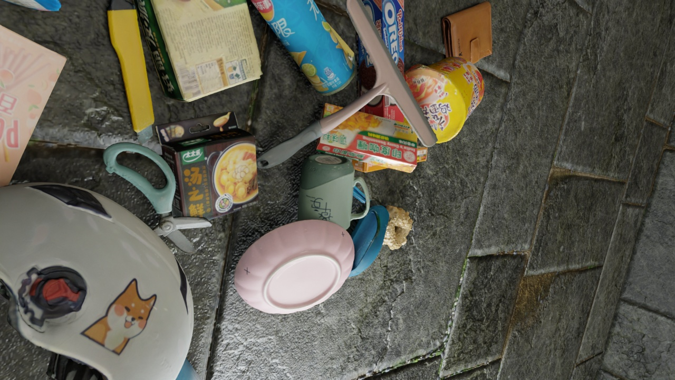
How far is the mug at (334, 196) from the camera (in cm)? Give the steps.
Endpoints: (343, 157), (343, 228)
Physical span ≈ 11.1 cm
Span in pixels = 228 − 157 = 71 px
Focal length ≈ 480 px
Distance = focal length × physical span ÷ span in pixels = 480 × 11.1 ÷ 71 = 75.0 cm
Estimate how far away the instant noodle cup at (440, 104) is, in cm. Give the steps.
Endpoints: (415, 65), (452, 139)
Physical span ≈ 14.8 cm
Span in pixels = √((452 − 415)² + (139 − 65)²) = 83 px
Distance = focal length × physical span ÷ span in pixels = 480 × 14.8 ÷ 83 = 85.6 cm
